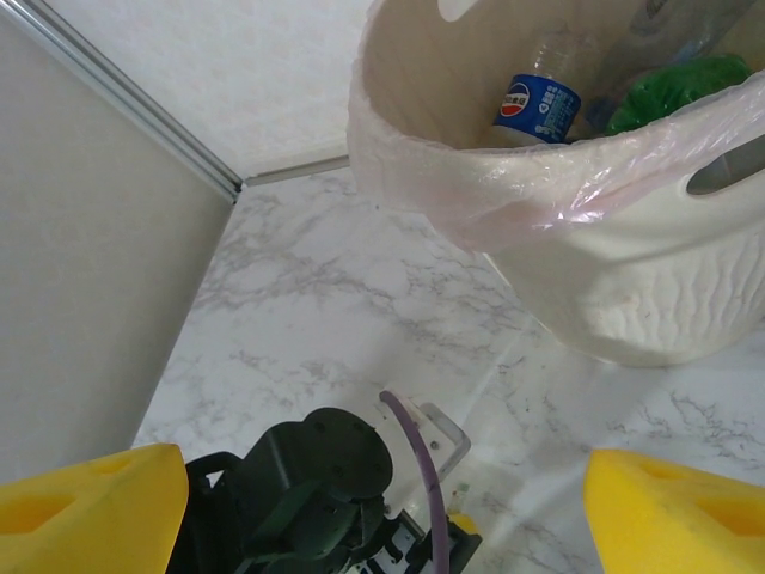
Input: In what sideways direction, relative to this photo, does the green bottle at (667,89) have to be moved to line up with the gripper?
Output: left
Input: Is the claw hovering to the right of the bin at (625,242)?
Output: No.
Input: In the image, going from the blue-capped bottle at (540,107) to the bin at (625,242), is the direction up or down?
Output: down
